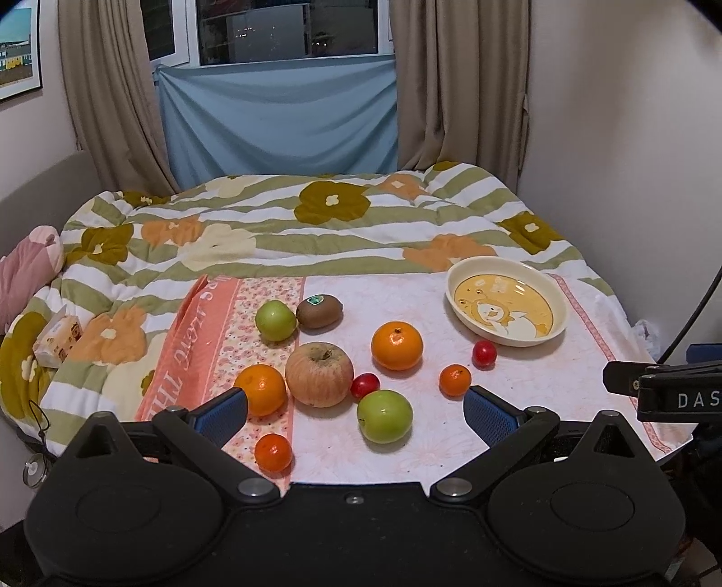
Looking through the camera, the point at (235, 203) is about 118.5 centimetres away.
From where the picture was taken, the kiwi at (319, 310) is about 43.7 centimetres away.
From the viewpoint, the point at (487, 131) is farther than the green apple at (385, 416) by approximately 101.1 centimetres.
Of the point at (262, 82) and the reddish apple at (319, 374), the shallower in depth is the reddish apple at (319, 374).
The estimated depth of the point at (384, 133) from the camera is 147.6 centimetres.
